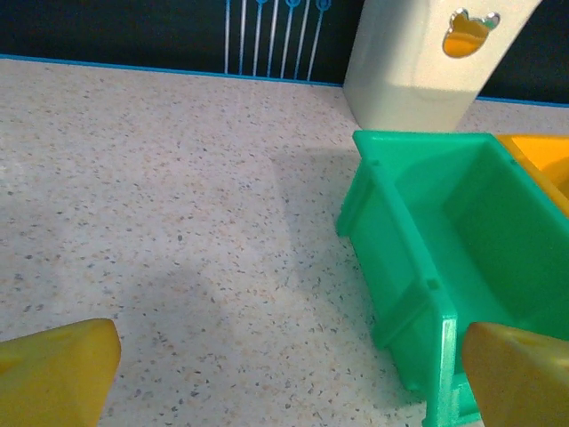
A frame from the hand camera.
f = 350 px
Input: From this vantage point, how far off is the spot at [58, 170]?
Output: 11.2 inches
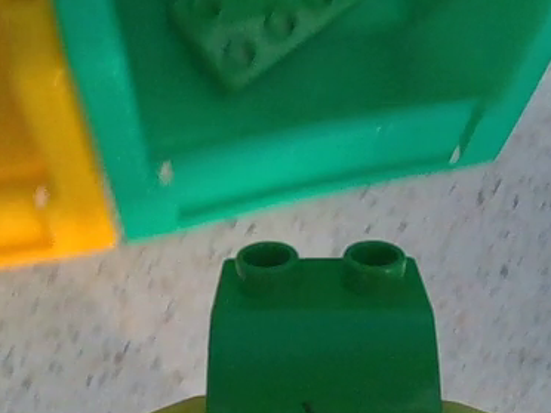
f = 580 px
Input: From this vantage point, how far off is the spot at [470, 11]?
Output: 6.9 inches
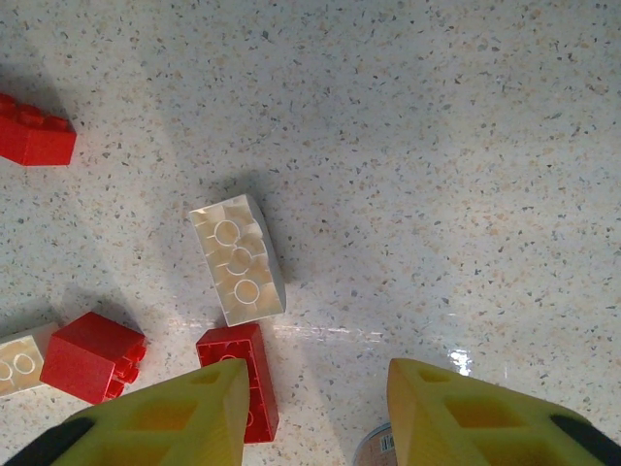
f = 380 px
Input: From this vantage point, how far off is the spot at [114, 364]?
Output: 8.0 inches
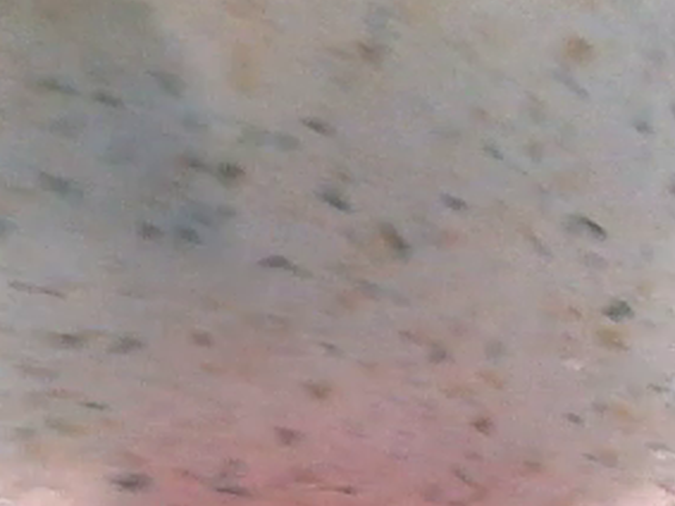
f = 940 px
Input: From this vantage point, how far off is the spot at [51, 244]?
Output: 4.4 inches
